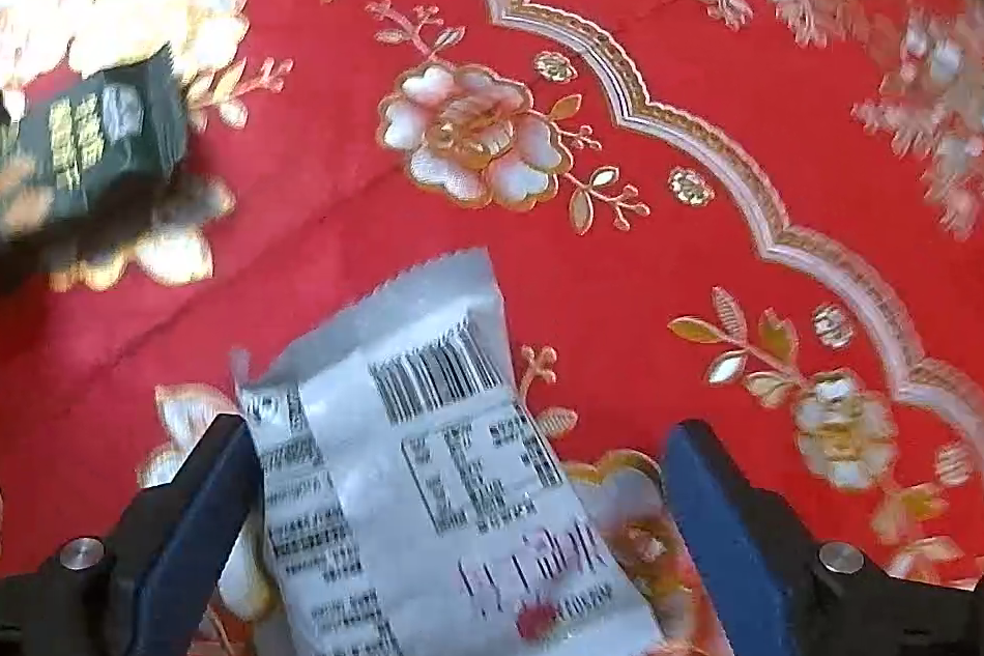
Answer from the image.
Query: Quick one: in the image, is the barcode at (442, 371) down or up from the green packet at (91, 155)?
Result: Down.
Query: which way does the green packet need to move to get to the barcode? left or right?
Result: Right.
